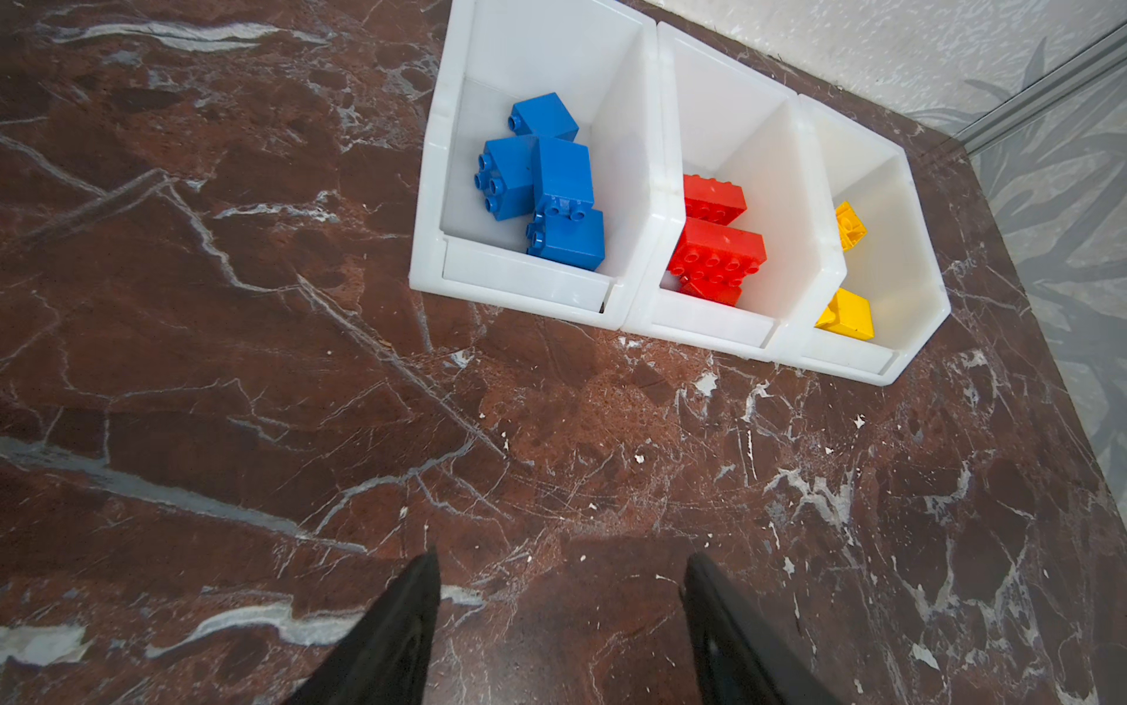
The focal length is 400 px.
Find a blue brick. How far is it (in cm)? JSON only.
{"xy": [537, 116], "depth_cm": 27.6}
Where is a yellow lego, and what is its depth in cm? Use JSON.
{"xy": [847, 319], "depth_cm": 31.1}
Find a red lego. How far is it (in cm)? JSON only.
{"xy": [718, 253], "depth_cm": 26.0}
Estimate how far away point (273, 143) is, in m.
0.22
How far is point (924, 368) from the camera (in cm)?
39.1
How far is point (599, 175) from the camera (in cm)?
27.8
